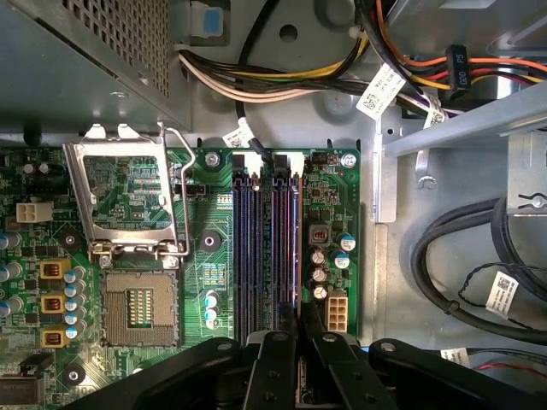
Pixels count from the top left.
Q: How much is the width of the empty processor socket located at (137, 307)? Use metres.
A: 0.038 metres.
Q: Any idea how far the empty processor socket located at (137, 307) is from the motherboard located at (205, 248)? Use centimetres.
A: 5.0 centimetres.
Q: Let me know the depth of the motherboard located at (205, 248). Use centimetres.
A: 18.1 centimetres.
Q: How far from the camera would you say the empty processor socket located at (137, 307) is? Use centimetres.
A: 18.2 centimetres.
